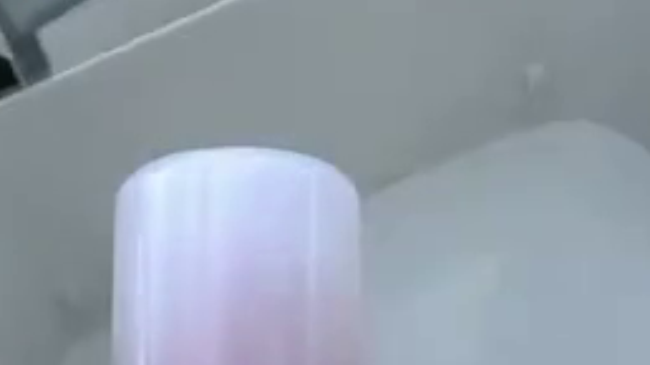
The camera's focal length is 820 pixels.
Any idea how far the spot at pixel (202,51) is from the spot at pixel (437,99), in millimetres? 73 millimetres.
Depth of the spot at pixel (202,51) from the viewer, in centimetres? 18.7 centimetres.
